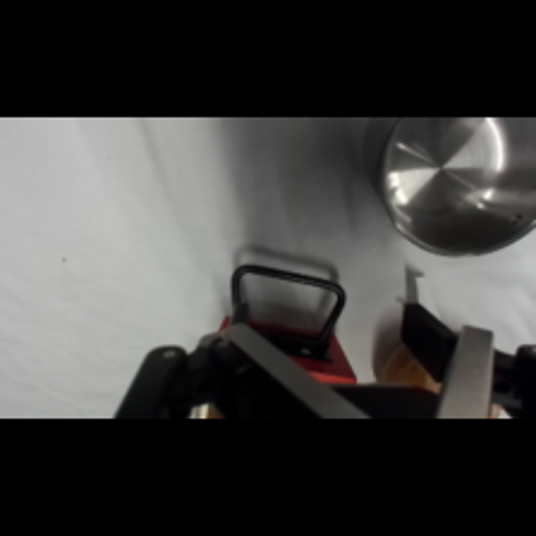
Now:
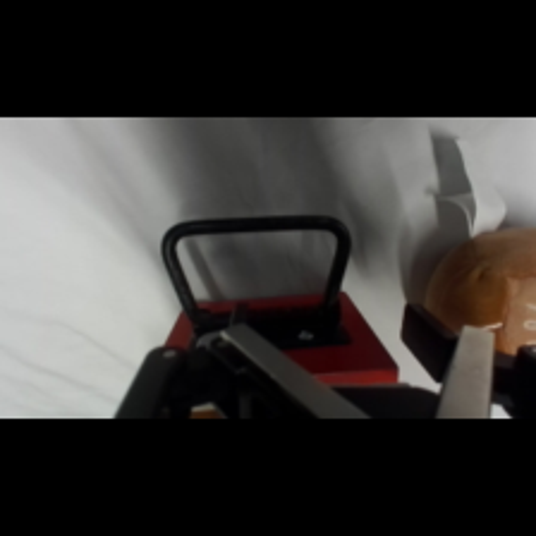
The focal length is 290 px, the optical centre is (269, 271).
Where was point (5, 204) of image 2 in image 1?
[129, 248]
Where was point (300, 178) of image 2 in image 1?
[317, 273]
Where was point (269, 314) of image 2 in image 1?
hidden
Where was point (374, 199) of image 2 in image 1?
[362, 297]
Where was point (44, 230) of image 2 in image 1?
[146, 269]
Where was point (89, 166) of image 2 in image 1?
[188, 238]
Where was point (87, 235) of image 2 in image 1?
[172, 277]
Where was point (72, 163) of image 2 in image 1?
[178, 235]
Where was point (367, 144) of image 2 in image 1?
[363, 263]
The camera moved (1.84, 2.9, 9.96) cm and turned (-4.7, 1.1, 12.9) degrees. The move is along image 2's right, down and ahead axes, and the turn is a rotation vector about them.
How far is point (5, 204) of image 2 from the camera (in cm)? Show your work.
Same point in image 1: (129, 248)
Lens distortion: small
Corrected for the turn = (129, 248) rotated by (4.7, -1.1, -12.9) degrees = (117, 257)
Disparity in x = 117 - 5 = 112 px
Pixels from centre = 117 - 269 = -152 px
Depth = (focal length · move right - pixels from centre · move ahead) / disparity = (290 · 1.84 - (-152) · 9.96) / 112 = (533.6 - (-1513.92)) / 112 = 2047.52 / 112 = 18.3 cm
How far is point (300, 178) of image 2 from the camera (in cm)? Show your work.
Same point in image 1: (317, 273)
Lens distortion: small
Corrected for the turn = (317, 273) rotated by (4.7, -1.1, -12.9) degrees = (308, 239)
Disparity in y = 239 - 178 = 61 px
Pixels from centre = 239 - 271 = -32 px
Depth = (focal length · move down - pixels from centre · move ahead) / disparity = (290 · 2.9 - (-32) · 9.96) / 61 = (841 - (-318.72)) / 61 = 1159.72 / 61 = 19.0 cm
